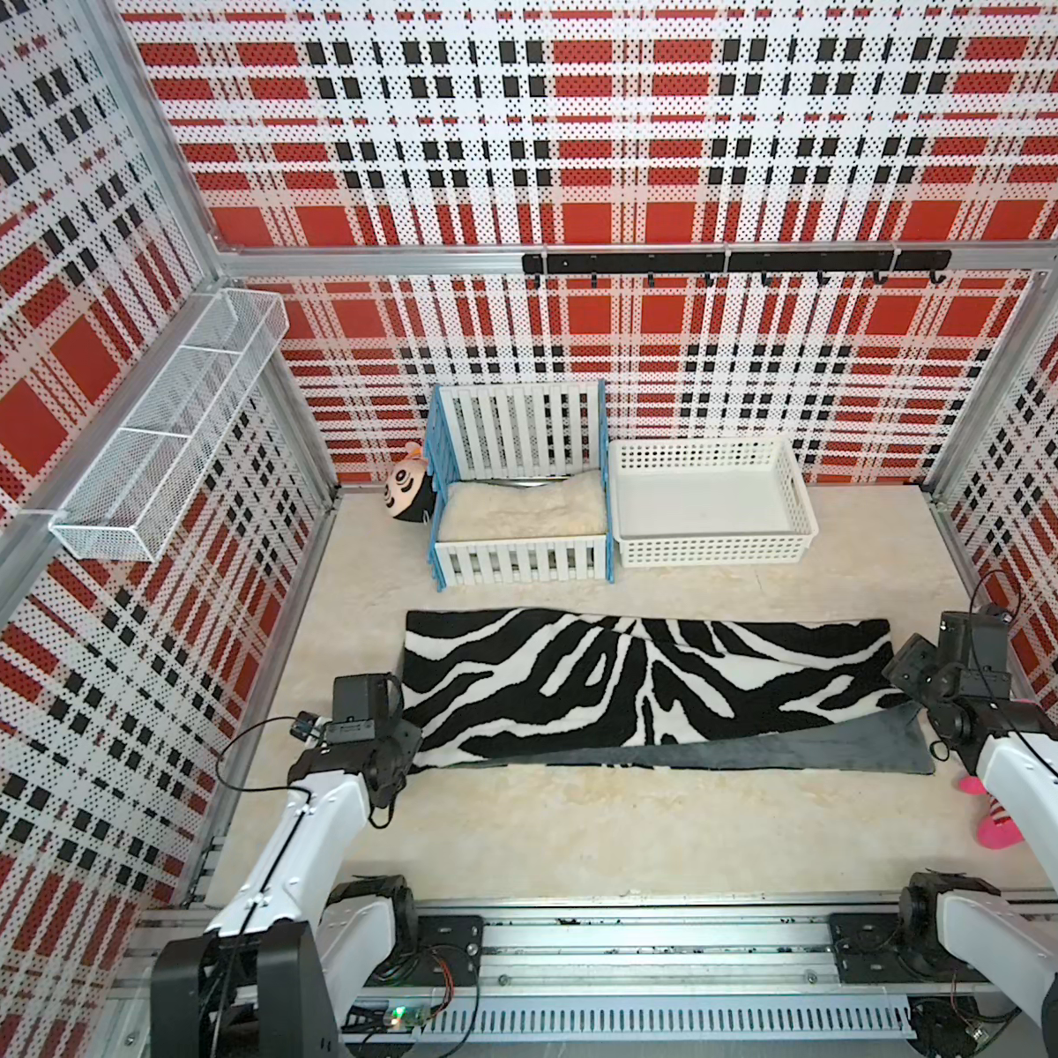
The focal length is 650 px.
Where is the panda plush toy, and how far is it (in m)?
(408, 492), 1.115 m
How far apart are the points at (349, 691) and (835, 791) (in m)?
0.638
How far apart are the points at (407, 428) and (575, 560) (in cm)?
43.1
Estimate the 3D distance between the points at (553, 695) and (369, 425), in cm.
63.0
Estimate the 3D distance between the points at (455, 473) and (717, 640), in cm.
58.9
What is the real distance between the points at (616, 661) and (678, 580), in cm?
20.2
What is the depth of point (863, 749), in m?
0.906
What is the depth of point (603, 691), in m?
0.942
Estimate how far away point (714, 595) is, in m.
1.085
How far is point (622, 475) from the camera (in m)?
1.246
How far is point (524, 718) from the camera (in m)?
0.917
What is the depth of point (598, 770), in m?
0.888
